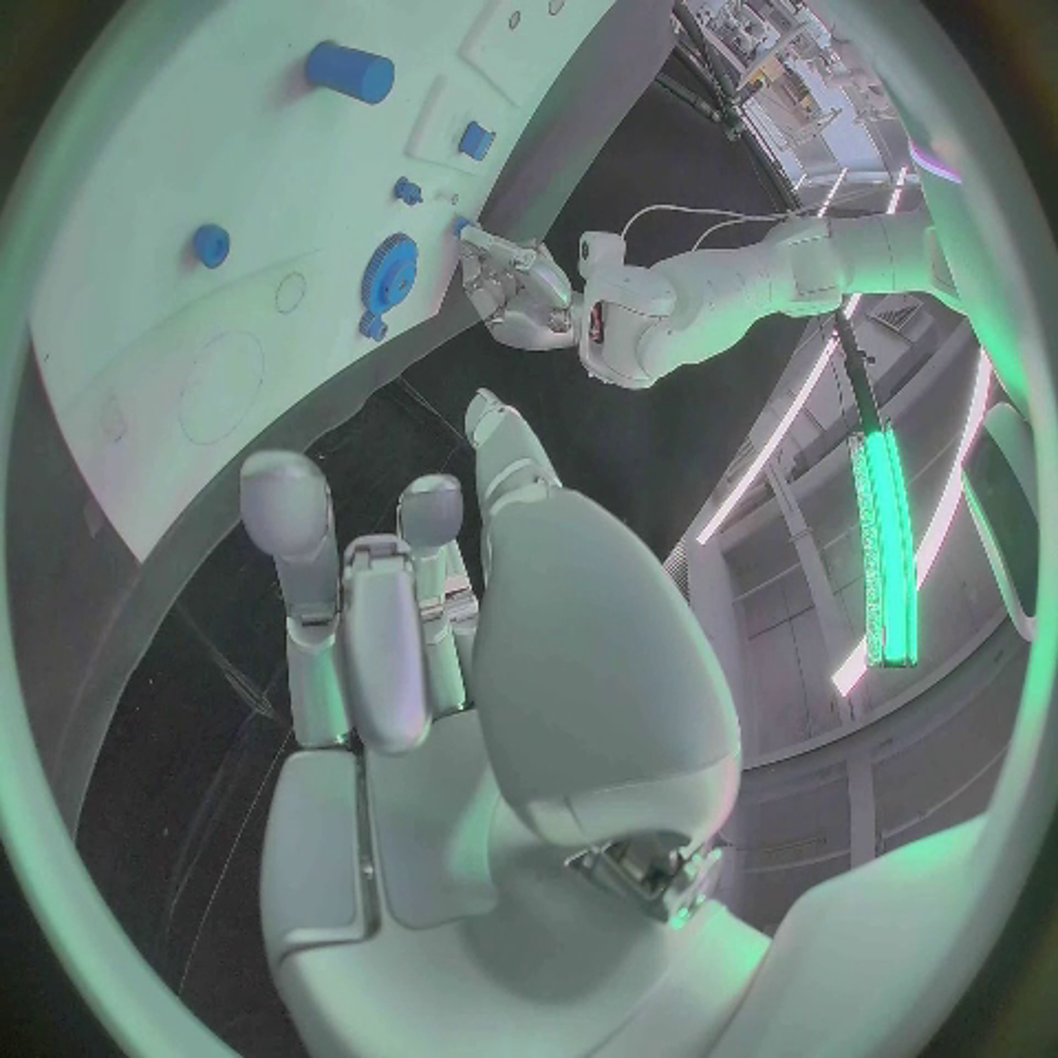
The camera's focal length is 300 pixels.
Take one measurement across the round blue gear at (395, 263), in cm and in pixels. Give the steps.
Real span ≈ 5.8 cm
Endpoints: (372, 311), (409, 238)
Span in the image = √((409 - 372)² + (311 - 238)²) = 82 px
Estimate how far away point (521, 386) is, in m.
1.033
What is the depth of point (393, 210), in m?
0.162
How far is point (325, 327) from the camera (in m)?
0.181
